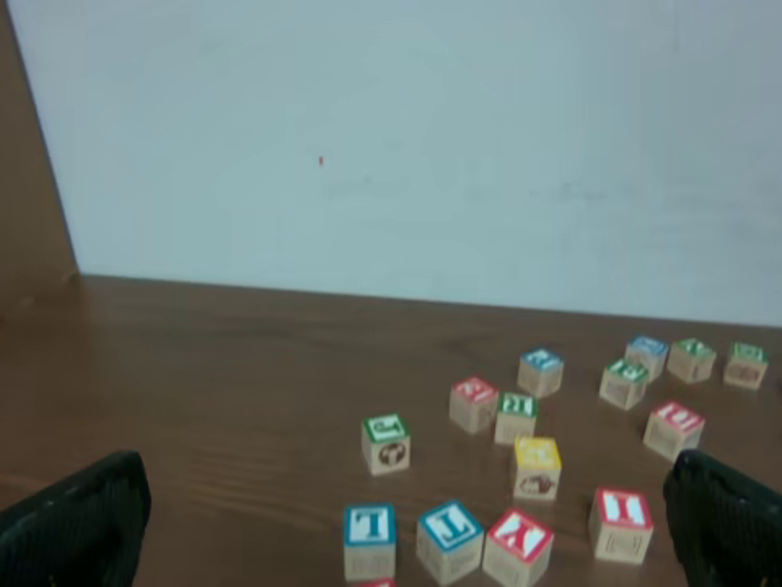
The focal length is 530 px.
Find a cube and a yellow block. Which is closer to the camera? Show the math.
Cube: pixel (369, 516), depth: about 32.4 cm
Yellow block: pixel (535, 449), depth: about 38.1 cm
Depths: 32.4 < 38.1
Closer: cube
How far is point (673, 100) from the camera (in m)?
0.535
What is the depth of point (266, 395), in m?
0.482
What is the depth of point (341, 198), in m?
0.628
